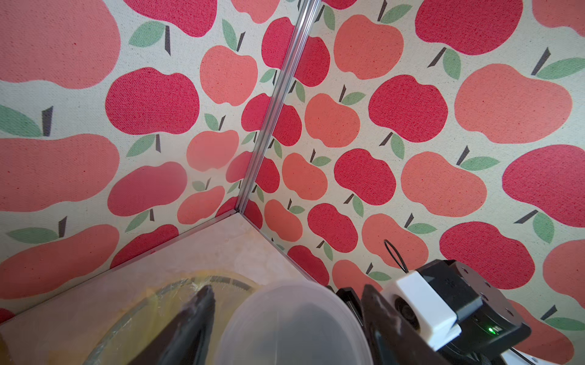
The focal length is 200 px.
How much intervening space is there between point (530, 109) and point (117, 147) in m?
0.85

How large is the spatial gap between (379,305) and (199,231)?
720mm

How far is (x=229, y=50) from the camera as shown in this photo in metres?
0.50

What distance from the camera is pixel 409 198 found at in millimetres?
572

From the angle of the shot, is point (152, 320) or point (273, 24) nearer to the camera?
point (152, 320)

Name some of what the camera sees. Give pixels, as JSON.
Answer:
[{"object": "frosted lid", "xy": [294, 325]}]

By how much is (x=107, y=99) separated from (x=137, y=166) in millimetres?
146

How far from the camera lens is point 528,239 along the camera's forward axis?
1.532ft

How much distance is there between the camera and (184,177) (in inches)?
22.97

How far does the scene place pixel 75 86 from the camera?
0.32 metres

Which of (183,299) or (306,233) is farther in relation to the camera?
(306,233)

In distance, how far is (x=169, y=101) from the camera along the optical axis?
0.45 m

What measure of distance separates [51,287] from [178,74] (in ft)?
1.64

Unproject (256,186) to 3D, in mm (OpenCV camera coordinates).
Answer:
(-136, 29, 858)

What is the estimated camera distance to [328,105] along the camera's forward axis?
2.096ft

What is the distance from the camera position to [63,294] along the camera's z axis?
44.1 centimetres

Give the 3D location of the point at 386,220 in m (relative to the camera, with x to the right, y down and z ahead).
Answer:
(0.295, 0.117, 0.615)

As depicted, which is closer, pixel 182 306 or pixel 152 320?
pixel 152 320
